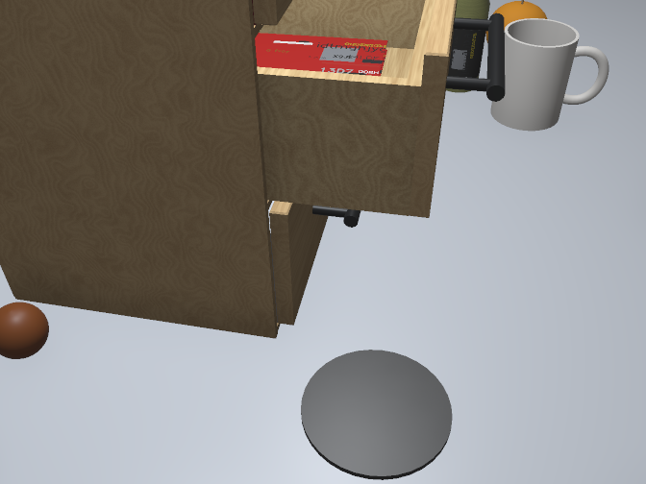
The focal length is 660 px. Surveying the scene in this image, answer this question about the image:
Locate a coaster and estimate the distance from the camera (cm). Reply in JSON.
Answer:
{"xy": [376, 414], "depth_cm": 42.6}

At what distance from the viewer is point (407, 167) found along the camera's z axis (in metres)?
0.377

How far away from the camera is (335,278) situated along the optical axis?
52.8 centimetres

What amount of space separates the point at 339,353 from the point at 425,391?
0.217 ft

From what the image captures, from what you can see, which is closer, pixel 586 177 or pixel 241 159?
pixel 241 159

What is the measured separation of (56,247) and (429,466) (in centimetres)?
29.1

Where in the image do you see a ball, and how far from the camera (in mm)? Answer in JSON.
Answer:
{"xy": [17, 330], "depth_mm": 443}

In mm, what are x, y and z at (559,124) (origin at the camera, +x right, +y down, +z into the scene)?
(248, -124, 706)

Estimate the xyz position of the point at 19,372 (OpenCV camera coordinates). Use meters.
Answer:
(-0.212, 0.091, 0.458)

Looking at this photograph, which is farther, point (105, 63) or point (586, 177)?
point (586, 177)

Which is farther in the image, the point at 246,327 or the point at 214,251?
the point at 246,327

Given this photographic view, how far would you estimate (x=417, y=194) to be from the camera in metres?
0.385

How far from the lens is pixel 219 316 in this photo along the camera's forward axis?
1.565ft

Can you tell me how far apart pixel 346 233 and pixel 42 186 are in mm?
249

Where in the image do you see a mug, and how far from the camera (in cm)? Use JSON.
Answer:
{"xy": [541, 73], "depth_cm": 65.4}

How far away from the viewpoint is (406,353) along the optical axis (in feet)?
1.538

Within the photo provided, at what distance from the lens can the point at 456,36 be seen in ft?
2.367

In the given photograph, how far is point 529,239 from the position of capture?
56.3cm

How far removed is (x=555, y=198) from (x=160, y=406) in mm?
390

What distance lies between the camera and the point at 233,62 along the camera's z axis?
13.57 inches
